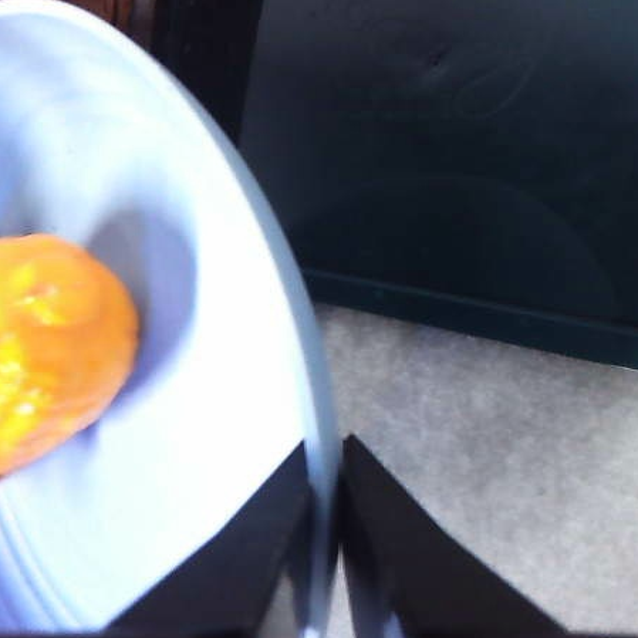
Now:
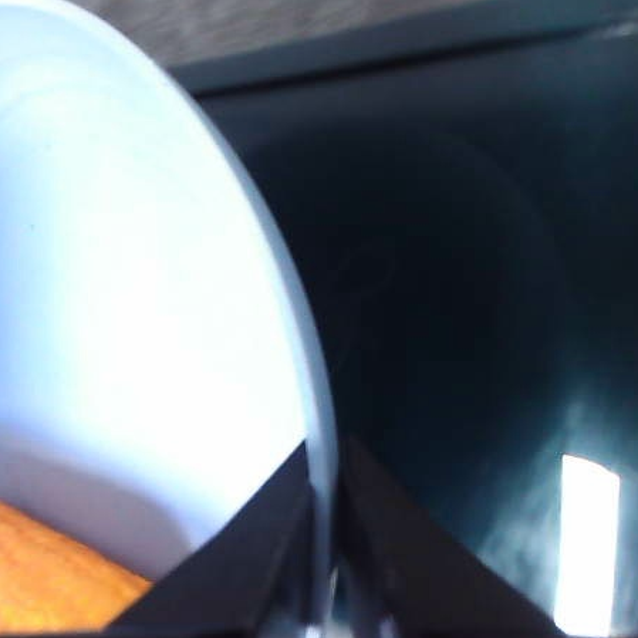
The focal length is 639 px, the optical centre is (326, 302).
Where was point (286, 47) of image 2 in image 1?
out of view
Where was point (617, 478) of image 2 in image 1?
out of view
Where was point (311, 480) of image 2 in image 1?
on the gripper
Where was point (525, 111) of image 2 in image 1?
out of view
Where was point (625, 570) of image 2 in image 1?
out of view
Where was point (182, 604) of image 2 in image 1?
on the gripper
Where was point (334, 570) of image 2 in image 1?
on the gripper
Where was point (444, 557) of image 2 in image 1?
on the gripper
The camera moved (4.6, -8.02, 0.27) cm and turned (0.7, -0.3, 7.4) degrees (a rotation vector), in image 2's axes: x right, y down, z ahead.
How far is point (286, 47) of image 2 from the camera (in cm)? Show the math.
Match in image 1: out of view, so can't triangulate
Depth by eye ≈ 19.2 cm
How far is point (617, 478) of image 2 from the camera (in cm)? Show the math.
Match in image 1: out of view, so can't triangulate
Depth by eye ≈ 14.6 cm
